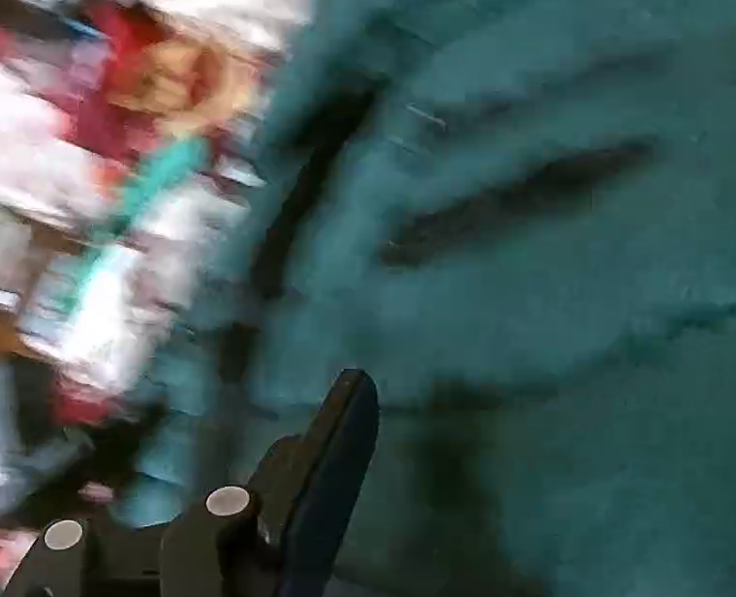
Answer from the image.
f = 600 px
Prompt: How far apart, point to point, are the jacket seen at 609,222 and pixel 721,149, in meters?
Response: 0.031 m

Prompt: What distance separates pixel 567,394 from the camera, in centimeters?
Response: 11.6 cm

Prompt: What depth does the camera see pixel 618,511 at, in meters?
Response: 0.090 m

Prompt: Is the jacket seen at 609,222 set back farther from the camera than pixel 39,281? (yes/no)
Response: No

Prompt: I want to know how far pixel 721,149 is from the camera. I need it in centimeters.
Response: 10.8 cm

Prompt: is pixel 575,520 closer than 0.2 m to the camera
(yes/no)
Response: Yes

